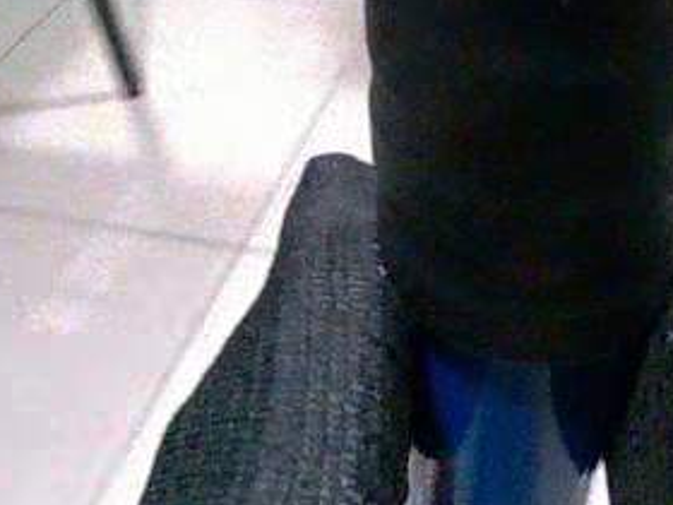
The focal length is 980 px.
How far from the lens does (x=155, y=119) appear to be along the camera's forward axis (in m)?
1.291

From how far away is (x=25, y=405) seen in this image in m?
0.996

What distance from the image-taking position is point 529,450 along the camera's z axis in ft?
0.264

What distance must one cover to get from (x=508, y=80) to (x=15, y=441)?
3.209 ft

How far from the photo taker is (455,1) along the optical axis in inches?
2.26

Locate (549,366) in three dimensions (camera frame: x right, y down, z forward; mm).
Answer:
(16, 8, 73)

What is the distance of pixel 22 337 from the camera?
3.467 feet

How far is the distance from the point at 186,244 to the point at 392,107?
1.066 meters

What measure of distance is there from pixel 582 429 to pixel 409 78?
0.112 ft

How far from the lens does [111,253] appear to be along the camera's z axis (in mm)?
1126

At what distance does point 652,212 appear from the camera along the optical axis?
66 mm

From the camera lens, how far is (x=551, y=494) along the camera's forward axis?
86 millimetres

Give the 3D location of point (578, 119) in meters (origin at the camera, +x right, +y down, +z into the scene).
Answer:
(0.015, -0.008, 0.059)

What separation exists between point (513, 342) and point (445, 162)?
1.6 centimetres

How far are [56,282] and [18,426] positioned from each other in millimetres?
180

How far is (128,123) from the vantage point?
1290mm

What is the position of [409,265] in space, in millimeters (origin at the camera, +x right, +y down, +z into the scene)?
(5, 1, 73)
